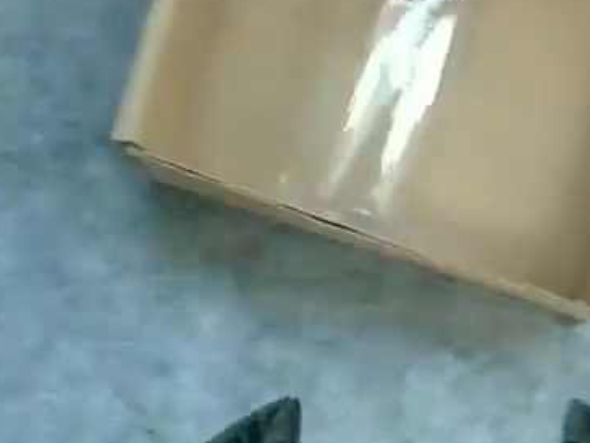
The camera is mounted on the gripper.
Camera-to-point at (328, 358) range? I need it in centimetres. Format: JSON

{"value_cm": 23.1}

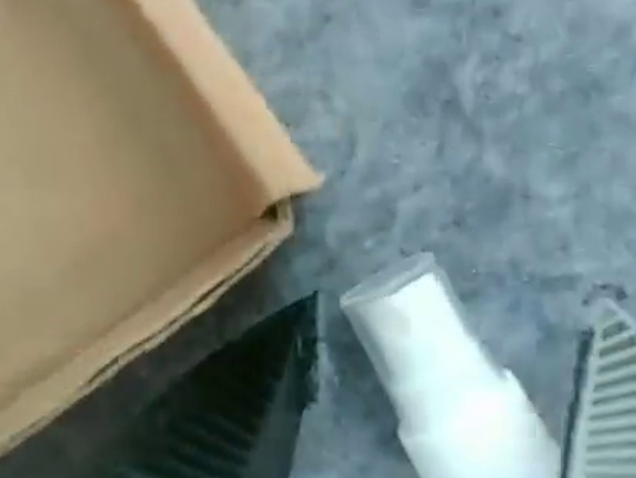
Camera-to-cardboard box near (171, 9) range? I need it in centimetres. Format: JSON

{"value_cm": 8.3}

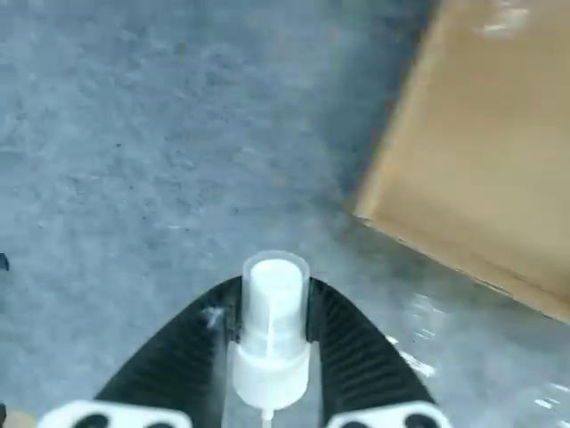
Camera-to-box near (481, 152) range? I need it in centimetres. Format: JSON

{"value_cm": 19.7}

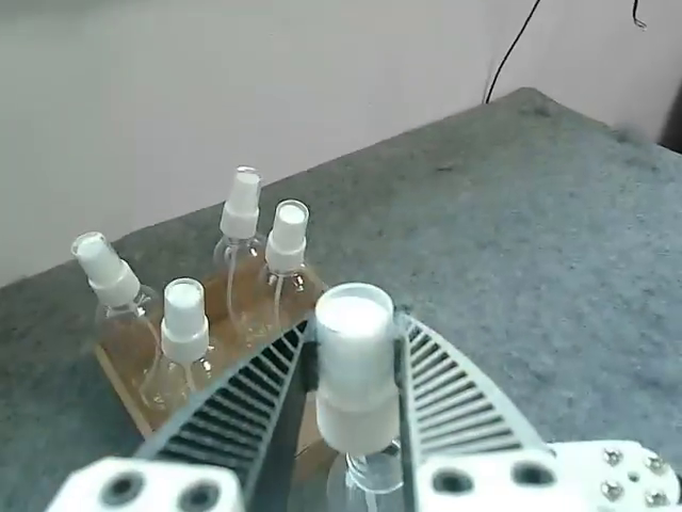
Camera-to-point at (78, 287) range? I need it in centimetres. Format: JSON

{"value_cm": 43.0}

